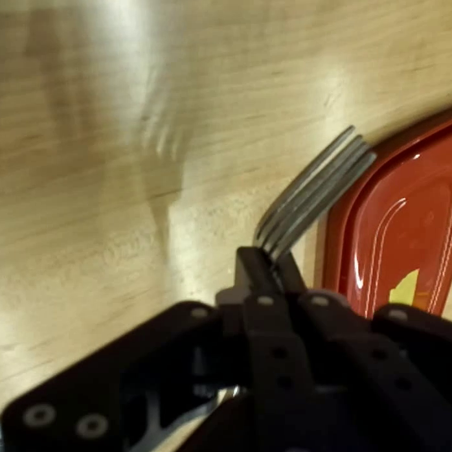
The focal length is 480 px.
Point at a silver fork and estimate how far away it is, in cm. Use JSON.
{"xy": [332, 172], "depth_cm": 15.8}
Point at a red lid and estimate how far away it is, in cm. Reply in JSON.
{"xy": [398, 219], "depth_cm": 25.8}
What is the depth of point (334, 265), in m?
0.253
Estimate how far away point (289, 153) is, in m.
0.216
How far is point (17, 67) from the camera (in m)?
0.141
